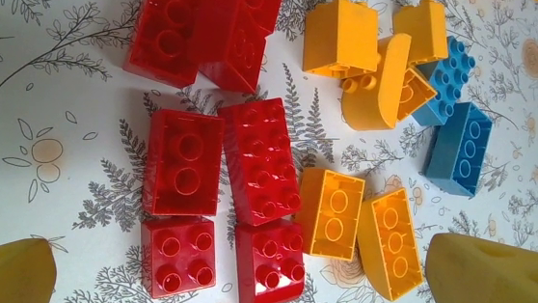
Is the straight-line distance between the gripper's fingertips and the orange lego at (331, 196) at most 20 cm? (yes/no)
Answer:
Yes.
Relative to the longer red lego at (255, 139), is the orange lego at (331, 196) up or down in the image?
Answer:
down
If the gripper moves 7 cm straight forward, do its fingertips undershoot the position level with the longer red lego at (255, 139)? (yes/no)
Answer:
Yes.
